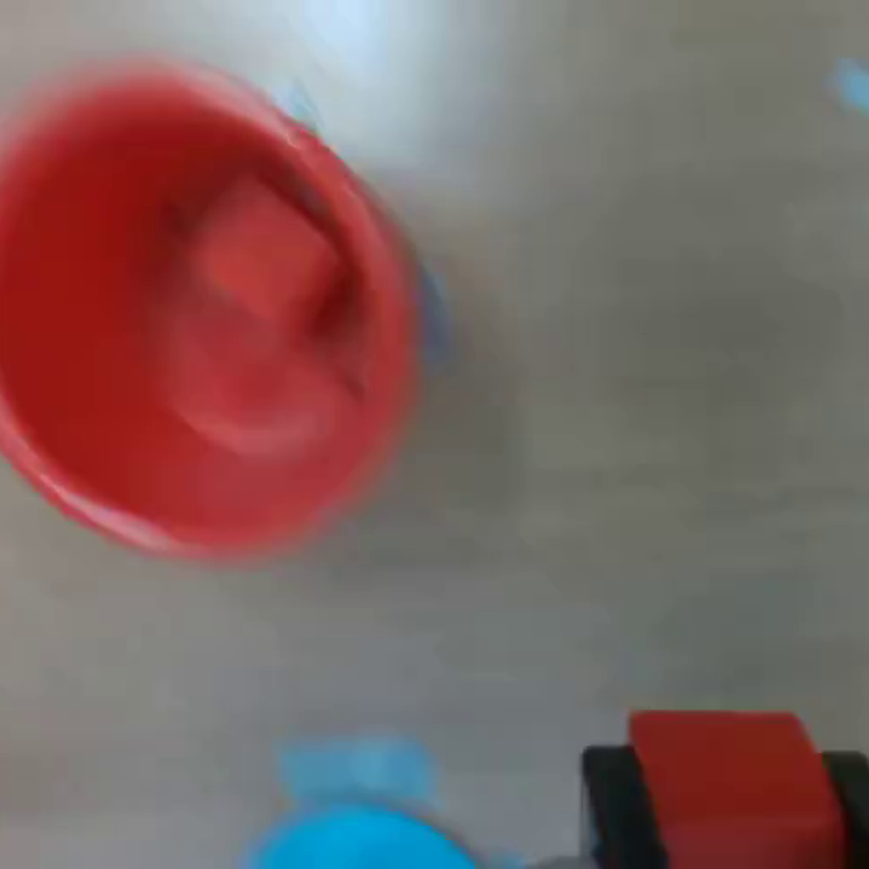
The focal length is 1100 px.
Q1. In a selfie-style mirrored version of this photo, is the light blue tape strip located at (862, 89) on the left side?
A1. Yes

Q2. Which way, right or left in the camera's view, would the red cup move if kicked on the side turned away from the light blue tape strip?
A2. Right

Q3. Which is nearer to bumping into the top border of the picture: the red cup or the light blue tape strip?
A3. The light blue tape strip

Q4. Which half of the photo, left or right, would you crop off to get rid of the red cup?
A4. Left

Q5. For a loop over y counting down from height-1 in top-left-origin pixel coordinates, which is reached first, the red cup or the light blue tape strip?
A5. The red cup

